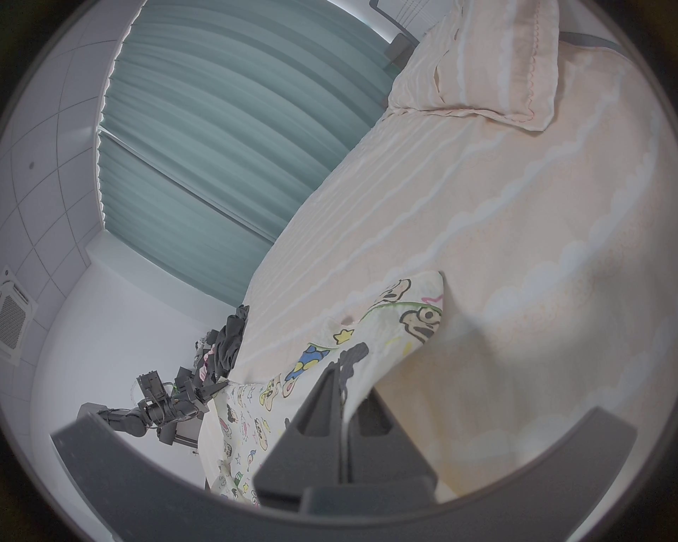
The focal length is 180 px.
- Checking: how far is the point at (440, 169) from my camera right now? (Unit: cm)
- 19.5 centimetres
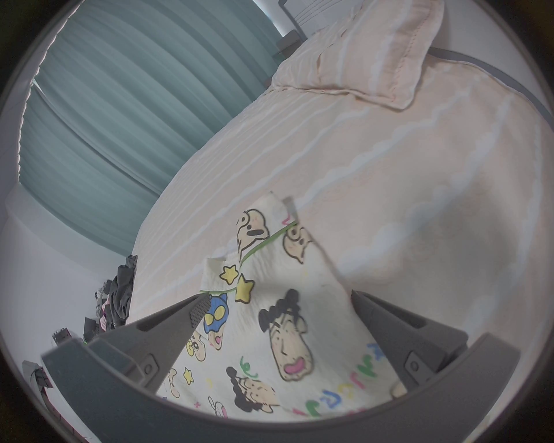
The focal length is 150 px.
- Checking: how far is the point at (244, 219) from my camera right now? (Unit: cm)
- 14.2 centimetres
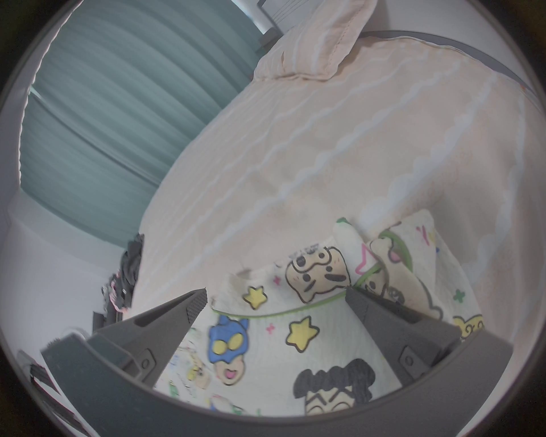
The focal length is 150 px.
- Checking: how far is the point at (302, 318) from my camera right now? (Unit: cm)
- 9.2 centimetres
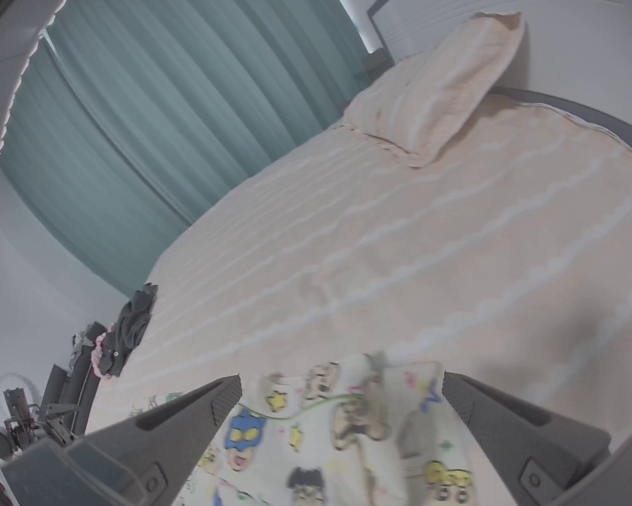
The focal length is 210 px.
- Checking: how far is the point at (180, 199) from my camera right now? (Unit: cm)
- 153.9 centimetres
